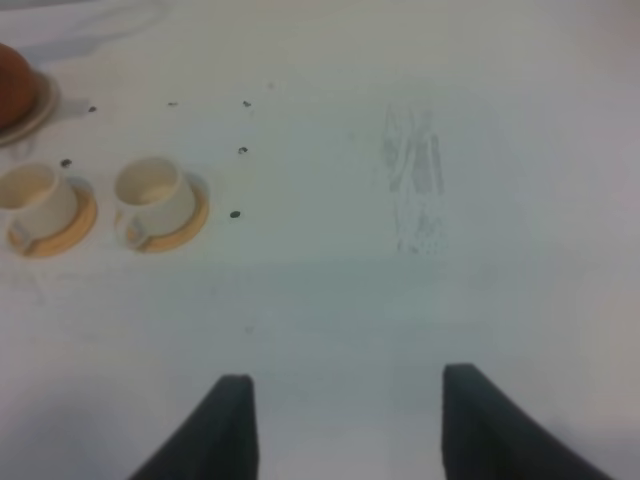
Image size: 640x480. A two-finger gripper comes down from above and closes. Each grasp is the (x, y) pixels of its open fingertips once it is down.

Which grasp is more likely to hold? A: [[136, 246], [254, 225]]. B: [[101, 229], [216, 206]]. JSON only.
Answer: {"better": "B", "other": "slips"}

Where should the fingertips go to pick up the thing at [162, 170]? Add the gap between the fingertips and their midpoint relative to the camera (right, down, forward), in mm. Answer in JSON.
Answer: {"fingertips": [[106, 232], [205, 188]], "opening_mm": 81, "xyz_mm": [-125, -27, 468]}

